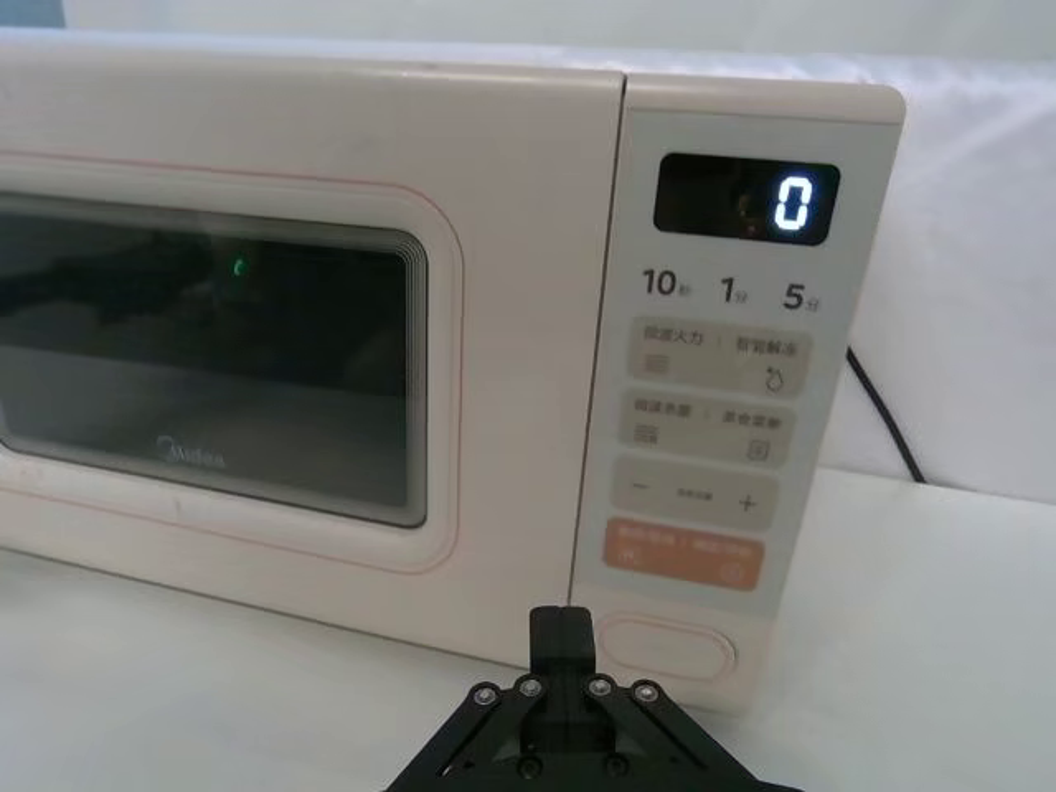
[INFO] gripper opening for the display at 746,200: 0.023 m
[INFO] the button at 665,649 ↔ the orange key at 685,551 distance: 0.048 m
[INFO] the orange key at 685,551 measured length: 0.058 m
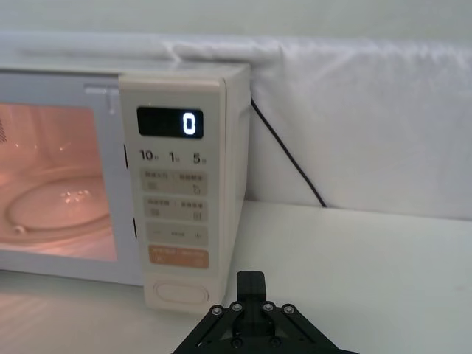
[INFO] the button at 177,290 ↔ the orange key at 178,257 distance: 0.044 m
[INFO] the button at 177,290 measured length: 0.058 m
